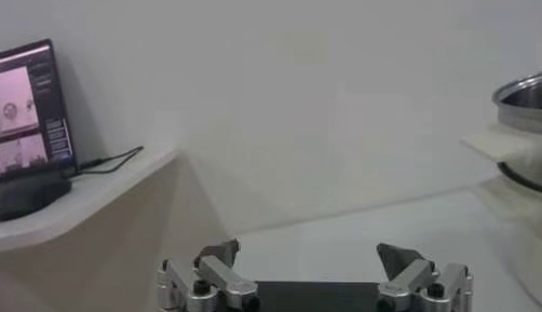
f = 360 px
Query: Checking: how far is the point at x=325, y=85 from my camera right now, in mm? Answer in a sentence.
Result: In this image, the depth of the point at x=325, y=85 is roughly 660 millimetres.
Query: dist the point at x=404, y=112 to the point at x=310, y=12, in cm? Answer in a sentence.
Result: Measured point to point, the point at x=404, y=112 and the point at x=310, y=12 are 25.0 centimetres apart.
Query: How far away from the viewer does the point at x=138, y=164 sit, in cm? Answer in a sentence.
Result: From the lens, the point at x=138, y=164 is about 61.1 centimetres away.
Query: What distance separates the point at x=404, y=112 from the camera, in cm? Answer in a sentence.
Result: In this image, the depth of the point at x=404, y=112 is roughly 65.1 centimetres.
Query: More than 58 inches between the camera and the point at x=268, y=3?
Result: no
